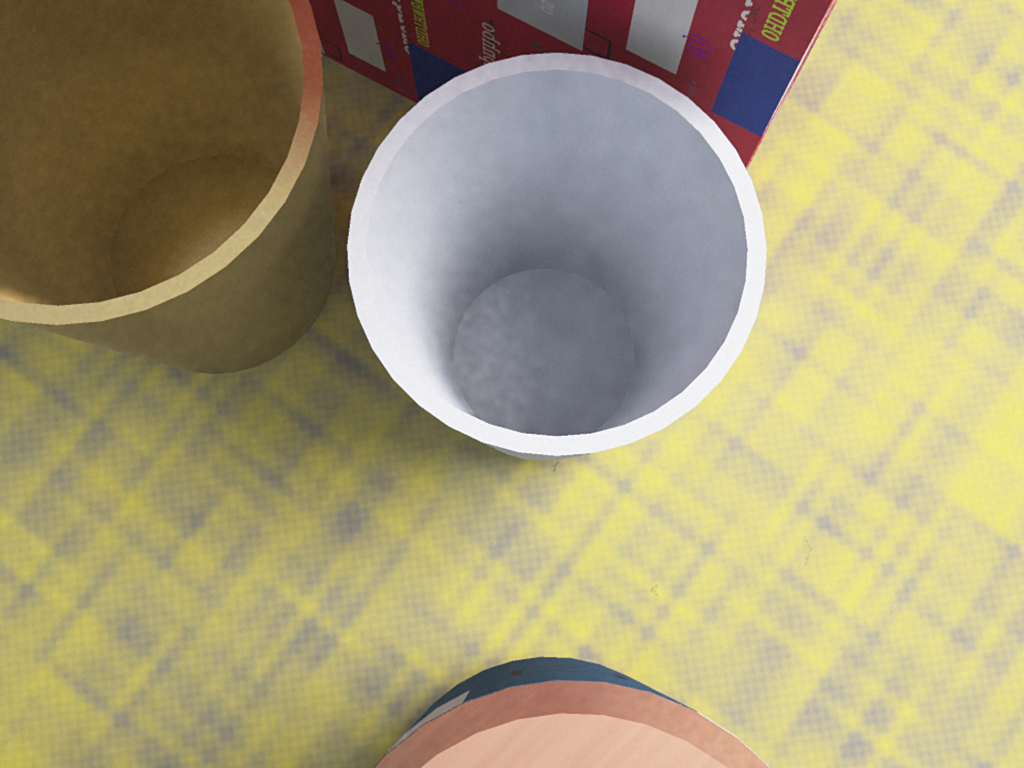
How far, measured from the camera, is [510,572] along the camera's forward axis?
0.273 meters

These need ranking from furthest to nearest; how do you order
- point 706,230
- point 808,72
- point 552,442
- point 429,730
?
1. point 808,72
2. point 706,230
3. point 552,442
4. point 429,730

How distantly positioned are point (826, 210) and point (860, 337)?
0.032 meters

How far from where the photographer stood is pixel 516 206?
0.249 m

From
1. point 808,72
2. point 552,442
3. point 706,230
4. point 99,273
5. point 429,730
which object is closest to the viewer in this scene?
point 429,730

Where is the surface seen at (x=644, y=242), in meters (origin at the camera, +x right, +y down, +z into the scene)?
(0.027, -0.029, 0.246)

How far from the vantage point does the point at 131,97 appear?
25.8cm

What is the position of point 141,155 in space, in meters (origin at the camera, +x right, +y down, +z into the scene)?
(-0.085, -0.052, 0.277)

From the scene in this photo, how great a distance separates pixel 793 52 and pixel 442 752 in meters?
0.116

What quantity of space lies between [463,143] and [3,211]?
0.306 ft

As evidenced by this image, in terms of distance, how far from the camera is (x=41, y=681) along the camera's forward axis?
268 mm

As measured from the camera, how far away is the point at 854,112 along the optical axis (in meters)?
0.294

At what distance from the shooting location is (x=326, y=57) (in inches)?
11.67

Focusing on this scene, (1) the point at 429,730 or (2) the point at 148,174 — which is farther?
(2) the point at 148,174

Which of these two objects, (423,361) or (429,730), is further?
(423,361)

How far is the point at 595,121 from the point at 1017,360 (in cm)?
12.9

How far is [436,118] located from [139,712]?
0.150m

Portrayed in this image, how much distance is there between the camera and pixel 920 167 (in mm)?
291

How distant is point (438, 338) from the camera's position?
0.851 ft

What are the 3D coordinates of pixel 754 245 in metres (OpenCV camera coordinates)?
(0.039, -0.022, 0.197)

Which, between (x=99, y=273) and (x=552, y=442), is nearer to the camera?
(x=552, y=442)

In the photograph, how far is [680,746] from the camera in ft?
0.524

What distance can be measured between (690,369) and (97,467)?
5.70 inches
